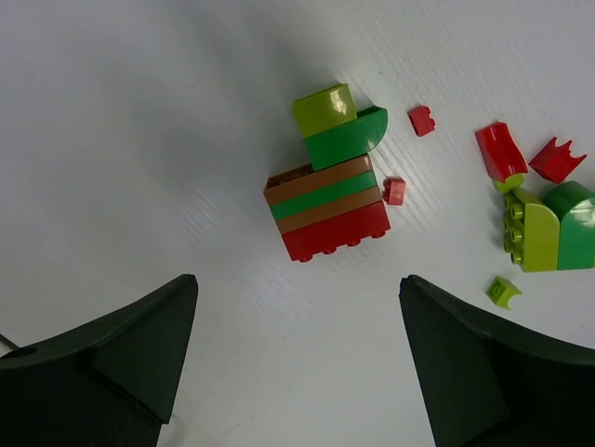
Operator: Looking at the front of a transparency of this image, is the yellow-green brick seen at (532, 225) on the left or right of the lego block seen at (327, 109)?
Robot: right
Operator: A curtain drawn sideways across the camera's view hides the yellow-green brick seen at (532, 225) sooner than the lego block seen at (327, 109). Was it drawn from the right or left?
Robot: right
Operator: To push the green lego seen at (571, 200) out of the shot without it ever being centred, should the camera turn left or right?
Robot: left
